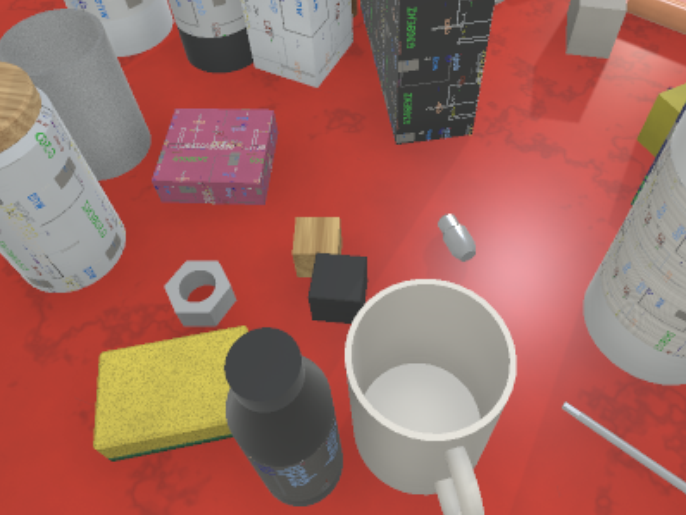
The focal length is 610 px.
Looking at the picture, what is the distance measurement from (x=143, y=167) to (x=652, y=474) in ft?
1.354

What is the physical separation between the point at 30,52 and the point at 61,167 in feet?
0.480

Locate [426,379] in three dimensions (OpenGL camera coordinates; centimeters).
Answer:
(5.2, -7.5, -38.4)

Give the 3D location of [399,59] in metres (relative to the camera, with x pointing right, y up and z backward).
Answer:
(0.039, 0.139, -0.417)

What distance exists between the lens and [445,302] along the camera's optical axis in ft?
1.039

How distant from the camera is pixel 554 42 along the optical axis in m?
0.551

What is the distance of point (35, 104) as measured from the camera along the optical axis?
1.088ft

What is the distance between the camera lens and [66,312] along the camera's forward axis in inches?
16.82

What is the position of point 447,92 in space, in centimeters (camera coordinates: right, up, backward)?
(7.9, 12.5, -44.9)

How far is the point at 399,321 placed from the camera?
1.100 ft

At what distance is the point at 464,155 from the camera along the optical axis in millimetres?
483

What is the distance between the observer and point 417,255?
0.436 m

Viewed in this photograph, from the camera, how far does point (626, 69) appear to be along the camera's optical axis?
527mm

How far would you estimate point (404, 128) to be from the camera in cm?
47.7
